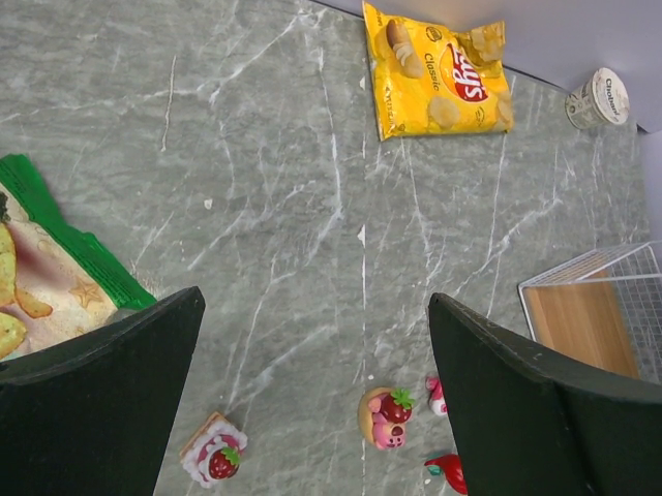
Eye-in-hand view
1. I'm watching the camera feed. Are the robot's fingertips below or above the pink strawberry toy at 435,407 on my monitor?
above
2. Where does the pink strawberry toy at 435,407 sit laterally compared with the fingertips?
12.7 centimeters right
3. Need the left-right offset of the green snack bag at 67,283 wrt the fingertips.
17.3 centimeters left
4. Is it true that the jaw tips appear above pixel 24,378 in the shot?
yes
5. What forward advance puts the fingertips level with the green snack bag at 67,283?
about 7.2 centimeters
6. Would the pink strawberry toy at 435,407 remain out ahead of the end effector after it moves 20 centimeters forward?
no
